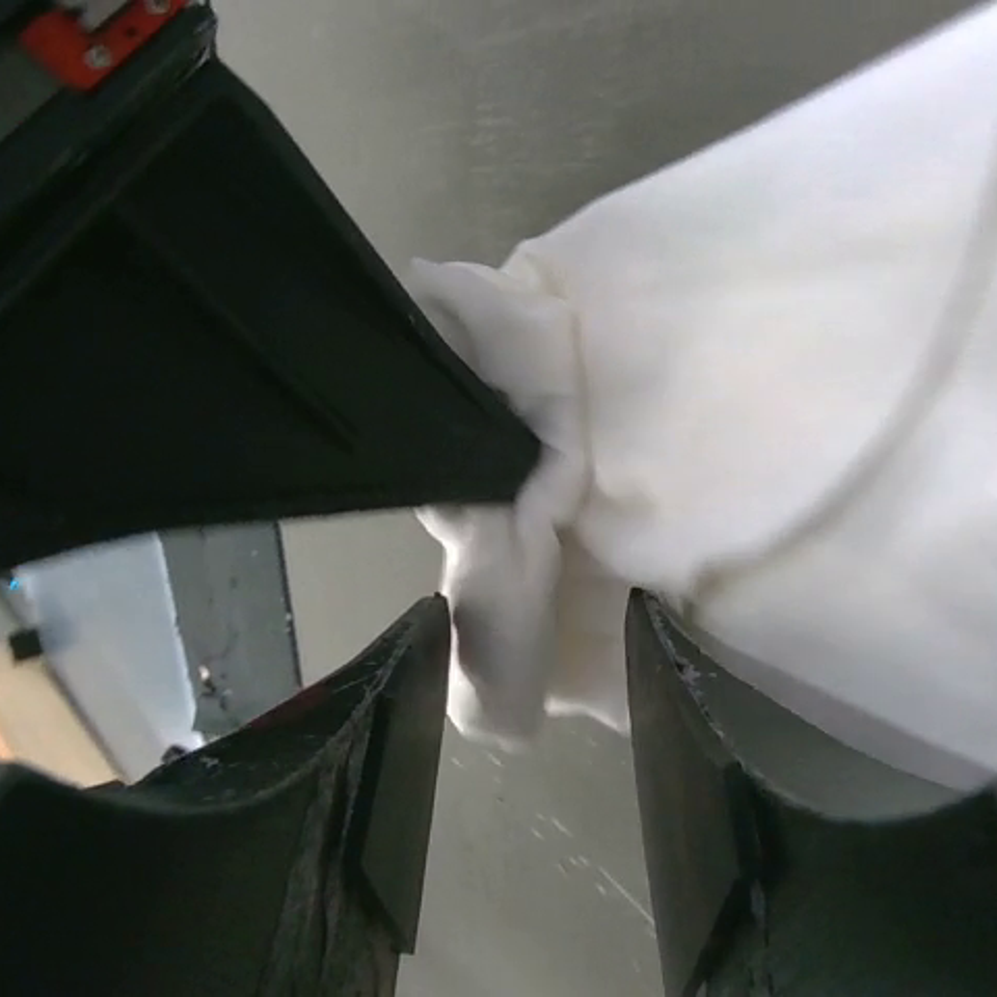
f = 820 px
the underwear @ [892, 457] horizontal offset from tool tip: 5.1 centimetres right.
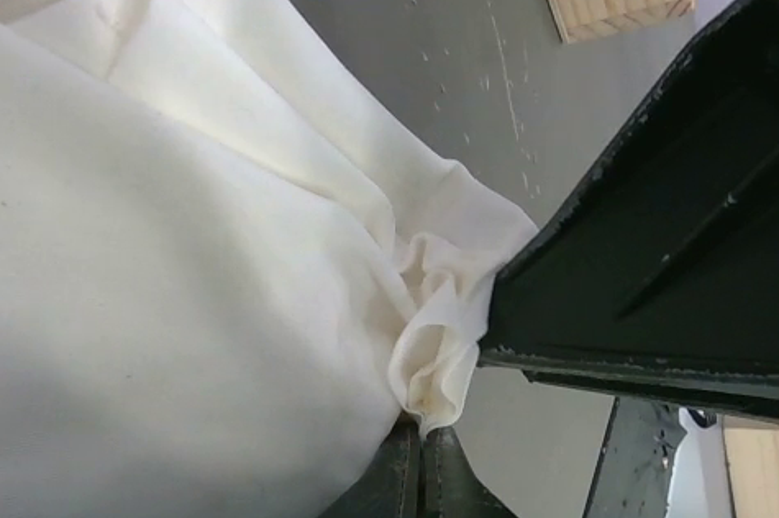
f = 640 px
the cream-white cloth underwear @ [132, 290] horizontal offset from tool tip: 4.2 centimetres left.
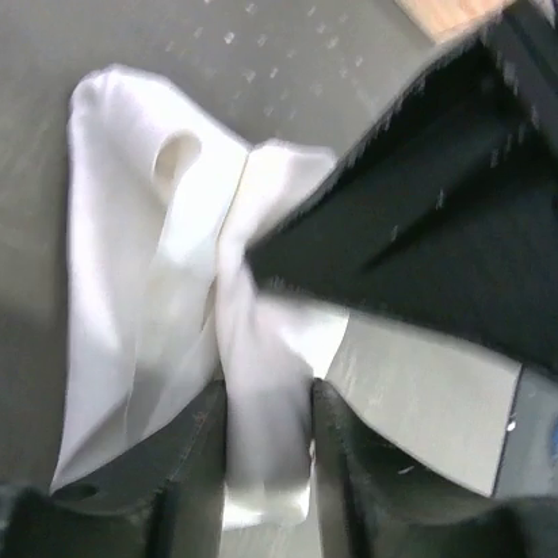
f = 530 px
the white cloth @ [148, 256] horizontal offset from tool tip: 3.0 centimetres left.
